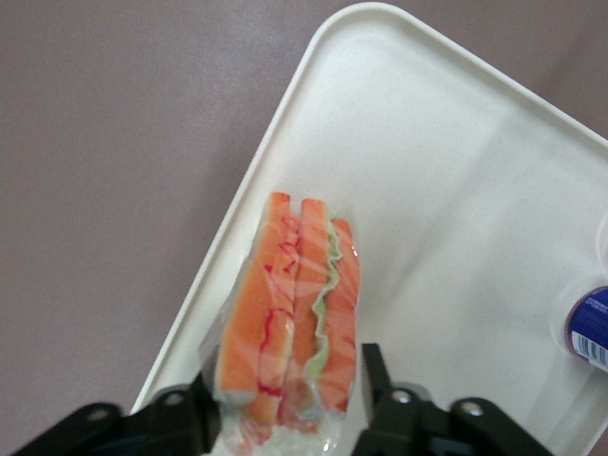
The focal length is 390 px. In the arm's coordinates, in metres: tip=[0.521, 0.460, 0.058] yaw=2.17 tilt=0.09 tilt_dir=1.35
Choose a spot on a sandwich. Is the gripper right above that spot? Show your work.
Sandwich: pixel (296, 317)
Going straight down, the gripper lands at: (300, 358)
Gap right in the picture ≈ 0.000 m
Gap up in the picture ≈ 0.024 m
Picture right, in the arm's axes = (cos(yaw), sin(yaw)) = (cos(2.17), sin(2.17)) = (-0.564, 0.826)
Picture up, in the arm's axes = (-sin(yaw), cos(yaw)) = (-0.826, -0.564)
Move = gap right · picture right + gap up · picture up = 0.000 · (-0.564, 0.826) + 0.024 · (-0.826, -0.564) = (-0.020, -0.014) m
Target = tip + move = (0.521, 0.460) + (-0.020, -0.014) = (0.501, 0.446) m
Length of the move = √((-0.020)² + (-0.014)²) = 0.024 m
Lined up (within 0.02 m)? 0.024 ≥ 0.02, so no
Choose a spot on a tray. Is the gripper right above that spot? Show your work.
Tray: pixel (470, 185)
Going straight down, the gripper lands at: (300, 358)
Gap right in the picture ≈ 0.095 m
Gap up in the picture ≈ 0.061 m
Picture right, in the arm's axes = (cos(yaw), sin(yaw)) = (cos(2.17), sin(2.17)) = (-0.564, 0.826)
Picture up, in the arm's axes = (-sin(yaw), cos(yaw)) = (-0.826, -0.564)
Move = gap right · picture right + gap up · picture up = 0.095 · (-0.564, 0.826) + 0.061 · (-0.826, -0.564) = (-0.104, 0.044) m
Target = tip + move = (0.521, 0.460) + (-0.104, 0.044) = (0.417, 0.504) m
Length of the move = √((-0.104)² + 0.044²) = 0.113 m
Lined up (within 0.02 m)? 0.113 ≥ 0.02, so no
